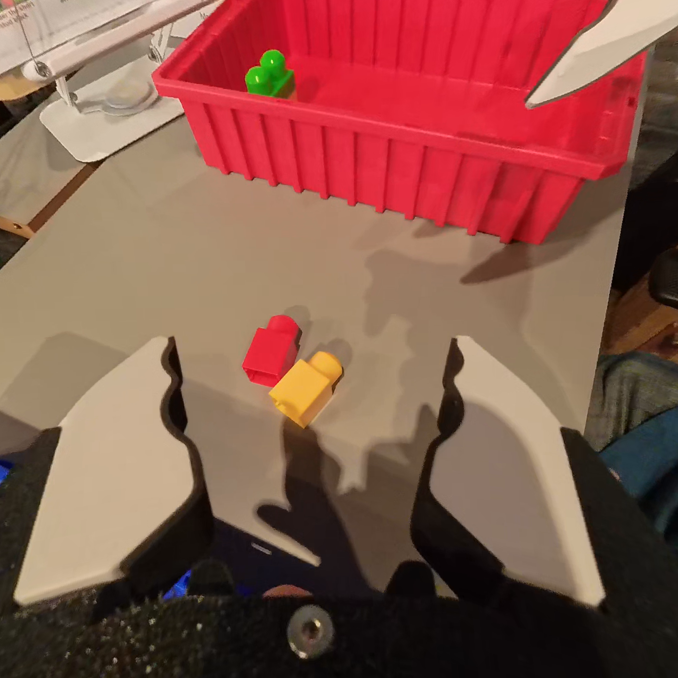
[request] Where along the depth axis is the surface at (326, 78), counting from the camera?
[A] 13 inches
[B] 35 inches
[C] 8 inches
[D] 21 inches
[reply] D
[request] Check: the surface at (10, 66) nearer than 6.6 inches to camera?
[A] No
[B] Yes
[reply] A
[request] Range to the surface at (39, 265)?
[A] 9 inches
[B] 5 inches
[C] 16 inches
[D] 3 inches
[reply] C
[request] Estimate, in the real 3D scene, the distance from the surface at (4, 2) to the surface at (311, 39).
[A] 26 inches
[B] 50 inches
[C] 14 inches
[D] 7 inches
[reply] C
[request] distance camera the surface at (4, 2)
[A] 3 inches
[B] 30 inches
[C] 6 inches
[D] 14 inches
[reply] D
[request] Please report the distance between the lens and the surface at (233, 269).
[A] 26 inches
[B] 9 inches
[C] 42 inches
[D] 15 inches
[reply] D
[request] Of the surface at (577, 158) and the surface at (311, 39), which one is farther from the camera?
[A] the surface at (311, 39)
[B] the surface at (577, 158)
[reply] A
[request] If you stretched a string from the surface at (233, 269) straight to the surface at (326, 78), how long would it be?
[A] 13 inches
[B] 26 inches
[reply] A
